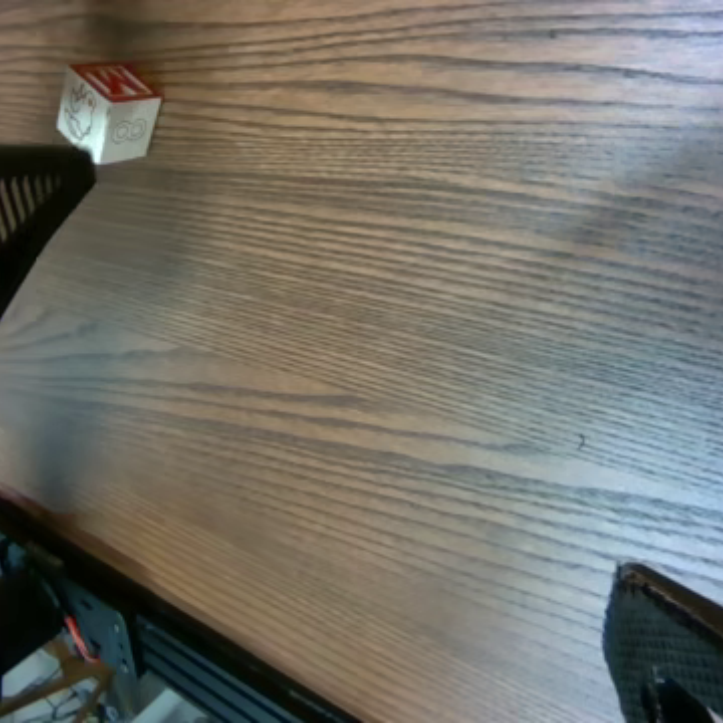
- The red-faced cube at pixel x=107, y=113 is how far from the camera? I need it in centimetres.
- about 27 cm
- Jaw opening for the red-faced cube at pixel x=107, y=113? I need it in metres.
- about 0.04 m
